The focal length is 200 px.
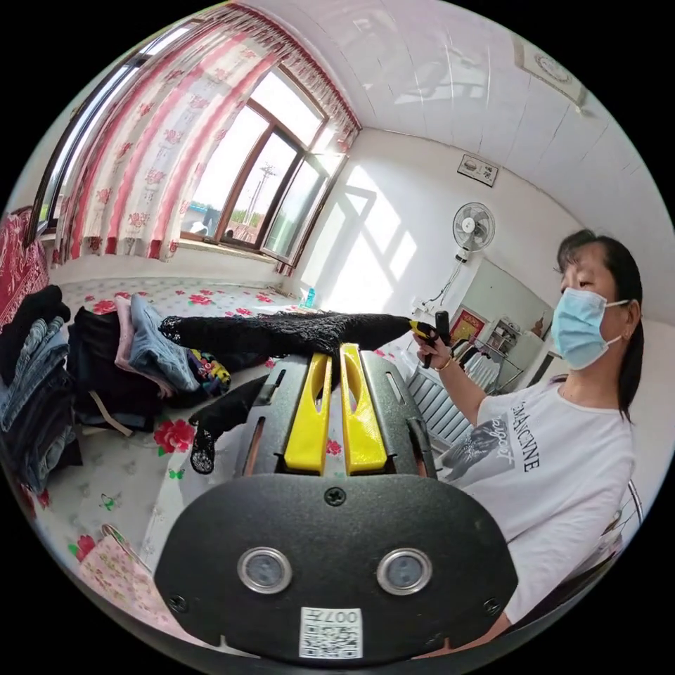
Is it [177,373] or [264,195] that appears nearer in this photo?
[177,373]

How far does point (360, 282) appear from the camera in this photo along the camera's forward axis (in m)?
2.552

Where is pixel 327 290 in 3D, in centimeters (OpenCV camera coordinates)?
(-17.0, -75.9, 273.6)

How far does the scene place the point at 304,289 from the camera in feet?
9.345

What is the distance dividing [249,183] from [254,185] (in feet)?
0.324

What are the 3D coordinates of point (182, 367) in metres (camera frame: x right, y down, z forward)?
(-0.522, 0.076, 0.535)

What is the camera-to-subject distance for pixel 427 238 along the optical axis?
2.118 meters

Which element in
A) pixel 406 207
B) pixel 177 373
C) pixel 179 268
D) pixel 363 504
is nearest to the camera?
pixel 363 504

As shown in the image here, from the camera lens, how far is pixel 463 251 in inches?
77.68

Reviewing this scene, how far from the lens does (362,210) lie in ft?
7.546

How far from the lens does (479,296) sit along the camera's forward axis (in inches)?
81.86

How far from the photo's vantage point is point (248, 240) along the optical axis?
236.4 centimetres

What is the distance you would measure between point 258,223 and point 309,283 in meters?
1.142

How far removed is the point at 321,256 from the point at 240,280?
1156mm

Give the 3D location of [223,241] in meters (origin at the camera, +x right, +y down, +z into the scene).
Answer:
(-1.430, -1.266, 2.007)

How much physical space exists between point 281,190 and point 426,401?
3482mm

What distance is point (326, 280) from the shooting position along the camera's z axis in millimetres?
2707

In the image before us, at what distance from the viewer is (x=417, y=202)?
2.033m

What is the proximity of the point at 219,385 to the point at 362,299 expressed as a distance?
2.168 meters

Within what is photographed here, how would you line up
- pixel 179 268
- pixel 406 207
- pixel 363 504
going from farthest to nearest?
pixel 406 207 → pixel 179 268 → pixel 363 504

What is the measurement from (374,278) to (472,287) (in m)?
1.277

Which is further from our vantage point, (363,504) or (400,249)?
(400,249)

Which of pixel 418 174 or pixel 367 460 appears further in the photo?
pixel 418 174
